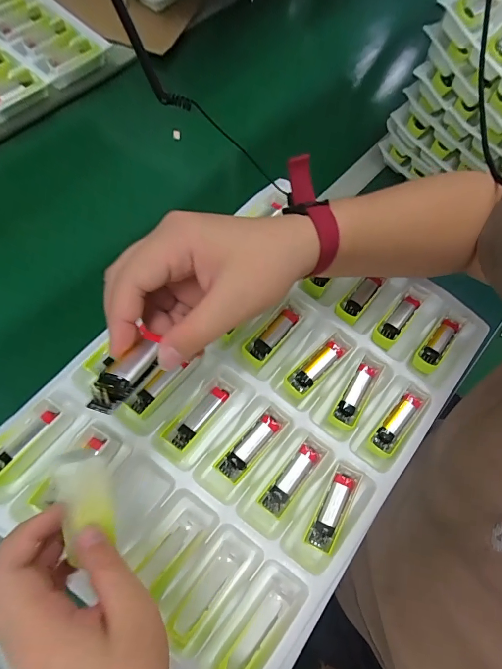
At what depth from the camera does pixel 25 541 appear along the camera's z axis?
0.677 ft

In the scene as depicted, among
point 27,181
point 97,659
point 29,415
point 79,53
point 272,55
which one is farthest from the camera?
point 272,55

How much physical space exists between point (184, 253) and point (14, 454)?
0.253m

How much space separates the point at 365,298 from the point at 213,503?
0.280m

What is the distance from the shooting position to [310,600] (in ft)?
0.871

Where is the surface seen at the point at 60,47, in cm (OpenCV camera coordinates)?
(-28.2, -42.5, 73.1)

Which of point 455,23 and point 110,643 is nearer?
point 110,643

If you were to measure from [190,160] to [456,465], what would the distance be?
2.781 feet

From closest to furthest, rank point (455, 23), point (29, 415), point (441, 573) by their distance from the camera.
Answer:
1. point (441, 573)
2. point (29, 415)
3. point (455, 23)

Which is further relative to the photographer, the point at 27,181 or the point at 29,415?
the point at 27,181

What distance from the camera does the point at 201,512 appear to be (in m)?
0.318

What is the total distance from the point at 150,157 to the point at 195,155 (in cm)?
9.7

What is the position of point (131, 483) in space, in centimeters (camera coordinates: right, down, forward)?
(-10.3, 14.4, 32.9)

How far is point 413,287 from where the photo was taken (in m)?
0.419

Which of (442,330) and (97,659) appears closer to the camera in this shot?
(97,659)

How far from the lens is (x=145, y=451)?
1.091 feet

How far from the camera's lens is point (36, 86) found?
27.53 inches

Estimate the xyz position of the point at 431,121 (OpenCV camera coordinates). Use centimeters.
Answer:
(26.4, -28.1, 54.8)

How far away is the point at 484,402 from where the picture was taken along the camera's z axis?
11.36 inches

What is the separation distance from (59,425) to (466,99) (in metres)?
0.609

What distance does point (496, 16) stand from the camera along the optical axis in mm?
506

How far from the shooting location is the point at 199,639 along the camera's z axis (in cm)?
26.3

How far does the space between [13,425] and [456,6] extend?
65.7cm
